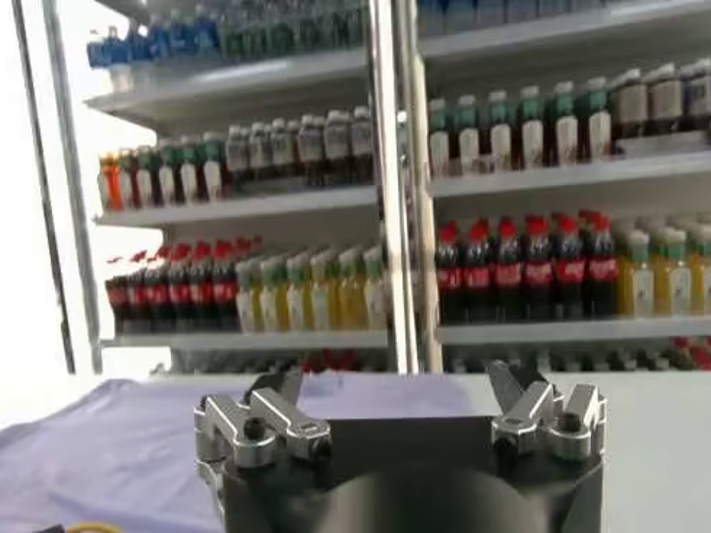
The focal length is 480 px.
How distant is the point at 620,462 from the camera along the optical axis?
0.347 metres

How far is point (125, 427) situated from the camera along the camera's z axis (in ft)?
1.496

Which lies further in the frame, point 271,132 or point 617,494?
point 271,132

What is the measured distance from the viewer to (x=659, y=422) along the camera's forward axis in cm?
39.2

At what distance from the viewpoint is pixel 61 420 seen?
48.1 centimetres

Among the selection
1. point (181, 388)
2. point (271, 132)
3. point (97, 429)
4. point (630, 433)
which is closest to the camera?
point (630, 433)

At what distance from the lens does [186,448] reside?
418mm

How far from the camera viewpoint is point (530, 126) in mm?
706

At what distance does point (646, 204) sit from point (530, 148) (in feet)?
1.080

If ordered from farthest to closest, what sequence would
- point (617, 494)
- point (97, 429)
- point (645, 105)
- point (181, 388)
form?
point (645, 105) → point (181, 388) → point (97, 429) → point (617, 494)

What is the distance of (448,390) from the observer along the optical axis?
1.563ft

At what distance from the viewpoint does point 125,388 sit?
1.778 ft

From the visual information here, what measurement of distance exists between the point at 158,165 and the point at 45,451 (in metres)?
0.618

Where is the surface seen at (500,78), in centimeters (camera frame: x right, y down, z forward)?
(26.3, -34.0, 85.8)

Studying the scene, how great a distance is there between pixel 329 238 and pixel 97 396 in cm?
56.5

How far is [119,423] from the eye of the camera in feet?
1.528

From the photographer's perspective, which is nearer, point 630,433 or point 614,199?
point 630,433

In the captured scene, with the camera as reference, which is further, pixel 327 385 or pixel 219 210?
pixel 219 210

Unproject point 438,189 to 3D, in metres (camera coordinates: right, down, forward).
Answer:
(0.125, -0.116, 0.716)

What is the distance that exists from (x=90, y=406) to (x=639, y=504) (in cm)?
50.1

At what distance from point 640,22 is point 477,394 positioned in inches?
23.33

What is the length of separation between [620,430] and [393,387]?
21.2cm

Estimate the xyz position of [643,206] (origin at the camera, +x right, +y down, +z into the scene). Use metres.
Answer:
(0.543, -0.113, 0.870)
